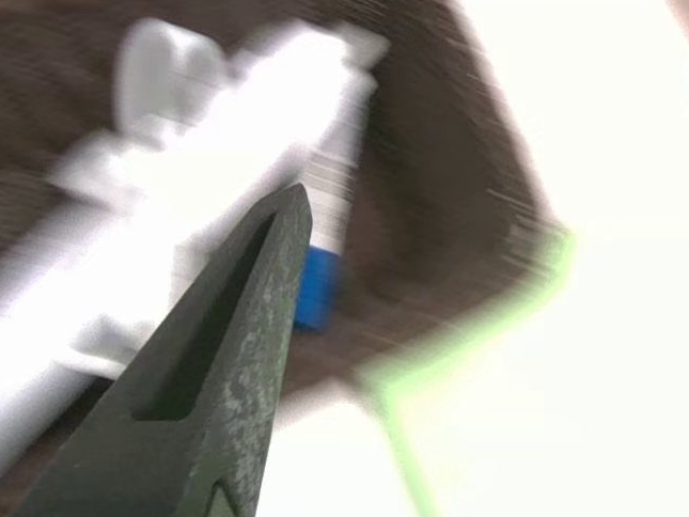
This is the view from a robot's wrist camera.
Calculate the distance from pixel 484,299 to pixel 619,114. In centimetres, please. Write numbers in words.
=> twenty centimetres
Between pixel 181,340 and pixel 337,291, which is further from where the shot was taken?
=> pixel 337,291
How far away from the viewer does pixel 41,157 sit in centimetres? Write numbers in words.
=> thirty-eight centimetres
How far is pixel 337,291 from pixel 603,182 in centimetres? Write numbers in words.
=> seventeen centimetres
